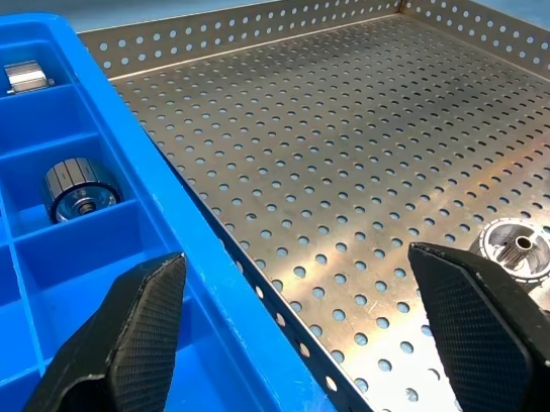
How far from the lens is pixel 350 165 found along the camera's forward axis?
0.913 feet

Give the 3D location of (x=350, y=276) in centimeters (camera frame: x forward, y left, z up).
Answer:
(21.1, -3.9, -3.7)

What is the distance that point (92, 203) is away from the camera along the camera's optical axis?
0.617ft

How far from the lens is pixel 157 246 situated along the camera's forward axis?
16.4 centimetres

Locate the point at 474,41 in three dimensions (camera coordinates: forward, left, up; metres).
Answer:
(0.455, -0.226, 0.187)

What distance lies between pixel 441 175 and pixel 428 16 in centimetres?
29.9

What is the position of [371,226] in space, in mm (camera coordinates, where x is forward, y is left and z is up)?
(239, -57, -12)

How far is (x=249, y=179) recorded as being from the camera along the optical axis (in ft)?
0.841

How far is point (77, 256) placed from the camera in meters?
0.174

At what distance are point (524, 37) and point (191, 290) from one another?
45.6cm

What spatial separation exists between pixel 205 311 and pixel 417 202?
0.175 meters

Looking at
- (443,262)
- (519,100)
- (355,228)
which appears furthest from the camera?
(519,100)

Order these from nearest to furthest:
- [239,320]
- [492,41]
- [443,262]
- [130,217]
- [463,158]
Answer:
1. [443,262]
2. [239,320]
3. [130,217]
4. [463,158]
5. [492,41]

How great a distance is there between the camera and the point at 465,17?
17.93 inches

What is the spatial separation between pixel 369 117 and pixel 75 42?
218 millimetres

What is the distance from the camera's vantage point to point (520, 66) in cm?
43.1

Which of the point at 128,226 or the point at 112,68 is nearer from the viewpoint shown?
the point at 128,226

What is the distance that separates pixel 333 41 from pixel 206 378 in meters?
0.362

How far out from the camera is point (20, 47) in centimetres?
25.0

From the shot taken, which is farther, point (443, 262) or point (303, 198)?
point (303, 198)

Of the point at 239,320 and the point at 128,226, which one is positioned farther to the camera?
the point at 128,226

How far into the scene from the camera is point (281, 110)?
31.6 centimetres

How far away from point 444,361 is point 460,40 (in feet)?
1.543
